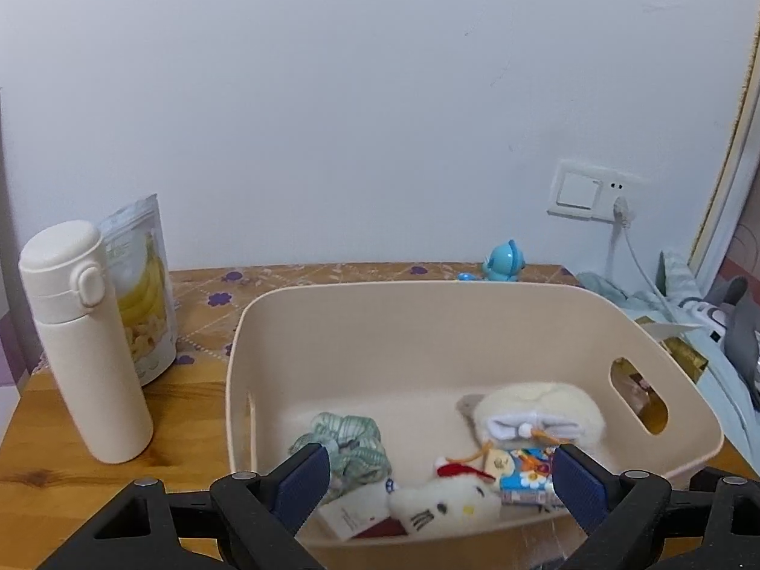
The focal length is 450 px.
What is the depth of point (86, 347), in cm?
21.9
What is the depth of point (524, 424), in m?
0.334
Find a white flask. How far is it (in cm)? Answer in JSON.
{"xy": [66, 278], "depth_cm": 19.1}
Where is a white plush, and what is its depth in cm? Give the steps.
Position in the image: (448, 505)
Endpoints: (391, 514), (500, 499)
Span in the image = sqrt((500 - 391)^2 + (514 - 499)^2) = 110 px
Real span: about 7.0 cm
Distance from the camera = focal length * real span / span in the image = 450 * 7.0 / 110 = 28.6 cm
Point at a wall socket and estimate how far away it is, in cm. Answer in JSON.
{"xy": [582, 191], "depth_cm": 65.0}
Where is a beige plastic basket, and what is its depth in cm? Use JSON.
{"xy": [394, 355], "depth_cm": 36.3}
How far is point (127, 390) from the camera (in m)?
0.267
